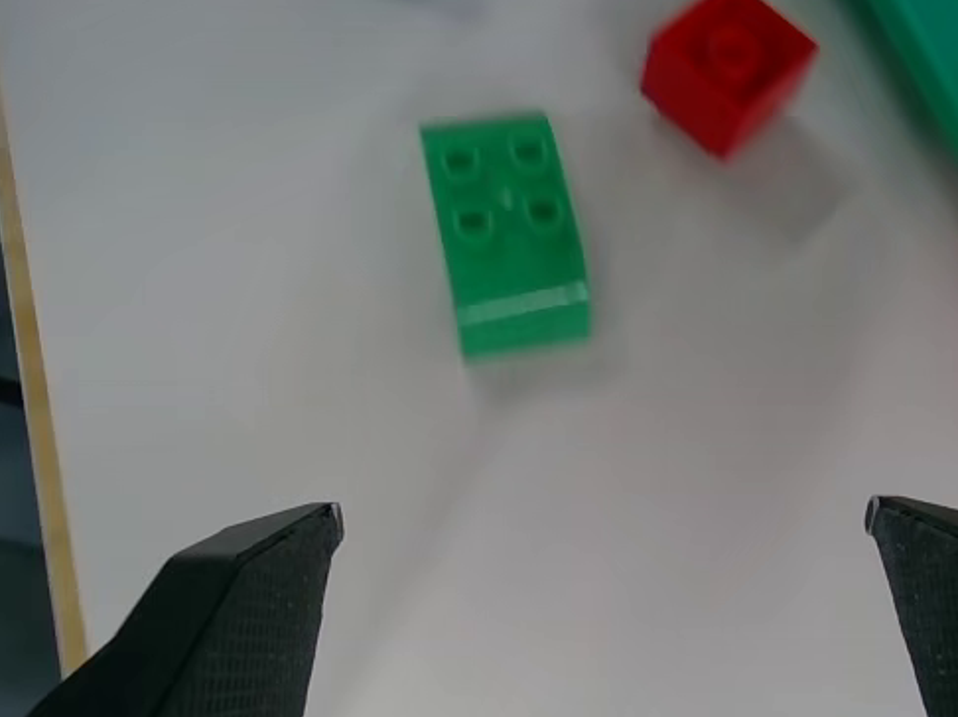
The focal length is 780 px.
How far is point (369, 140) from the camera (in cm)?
20.5
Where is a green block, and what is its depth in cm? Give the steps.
Pixel: (505, 231)
Endpoints: (487, 119), (531, 349)
Apparent size = √((531 − 487)² + (349 − 119)²) = 234 px
Actual size ≈ 5.5 cm
Distance = focal length × actual size ÷ apparent size = 780 × 5.5 ÷ 234 = 18.3 cm
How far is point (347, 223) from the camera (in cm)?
19.8
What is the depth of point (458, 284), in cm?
17.5
